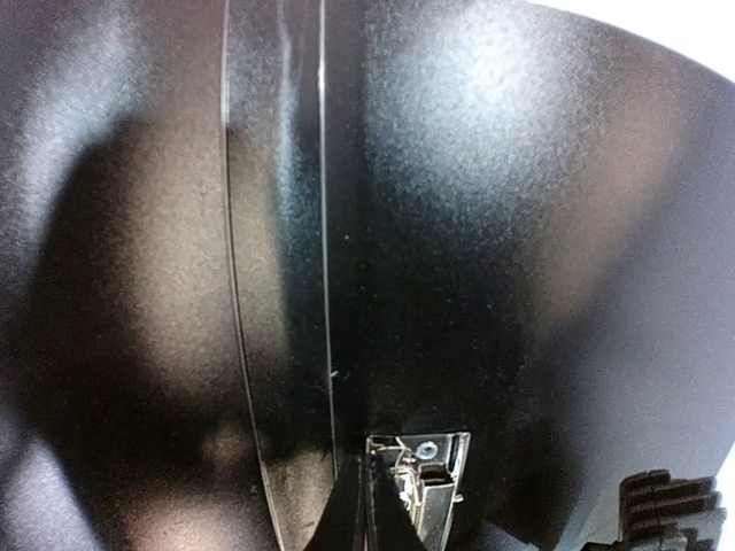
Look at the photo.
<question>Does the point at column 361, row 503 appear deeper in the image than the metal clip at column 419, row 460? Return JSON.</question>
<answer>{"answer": false}</answer>
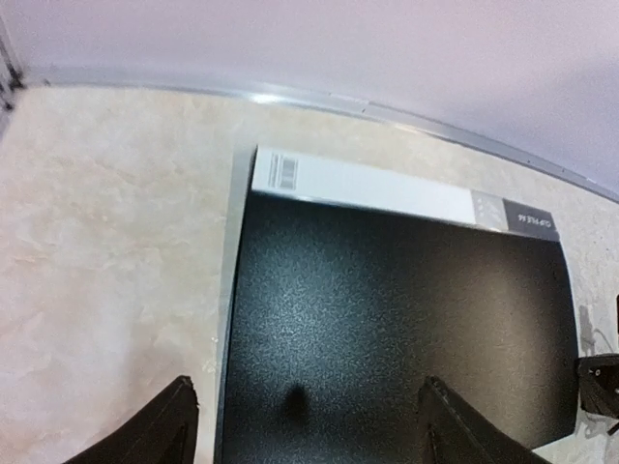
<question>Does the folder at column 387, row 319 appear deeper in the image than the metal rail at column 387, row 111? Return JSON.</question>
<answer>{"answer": false}</answer>
